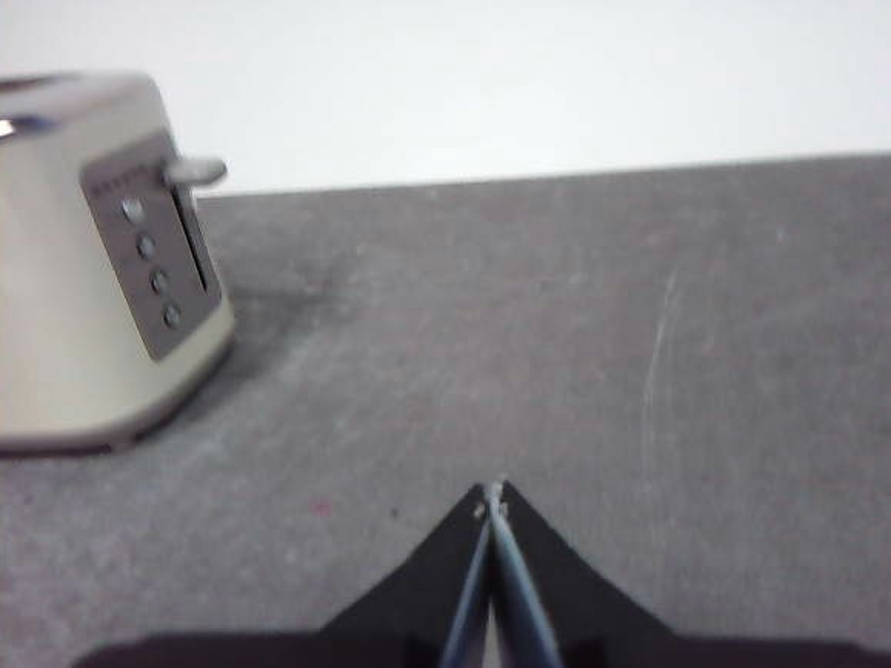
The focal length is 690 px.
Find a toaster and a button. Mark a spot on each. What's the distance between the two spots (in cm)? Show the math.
Toaster: at (113, 319), depth ≈ 35.2 cm
Button: at (146, 247), depth ≈ 36.8 cm
Offset across the image ≈ 4.0 cm
Depth offset = 36.8 − 35.2 = 1.6 cm
Distance = √(offset across the image² + depth offset²) = √(4.0² + 1.6²) = 4.3 cm
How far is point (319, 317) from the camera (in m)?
0.51
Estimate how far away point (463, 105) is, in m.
0.72
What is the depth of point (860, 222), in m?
0.55
